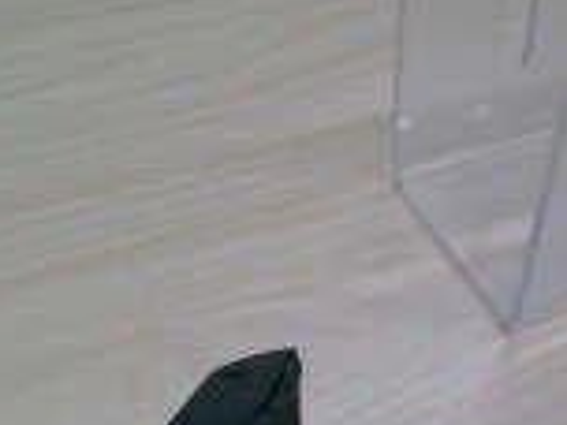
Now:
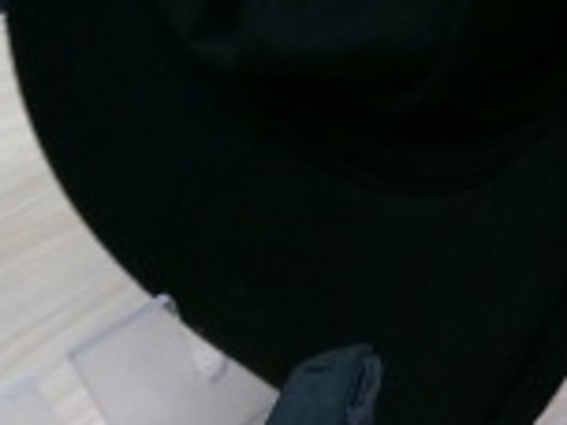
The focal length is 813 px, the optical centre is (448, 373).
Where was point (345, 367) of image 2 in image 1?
on the gripper
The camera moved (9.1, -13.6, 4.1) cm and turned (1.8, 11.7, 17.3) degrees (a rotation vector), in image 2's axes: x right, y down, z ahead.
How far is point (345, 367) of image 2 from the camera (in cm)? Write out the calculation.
Match in image 1: it moves with the camera, so can't triangulate
Depth: about 10.4 cm
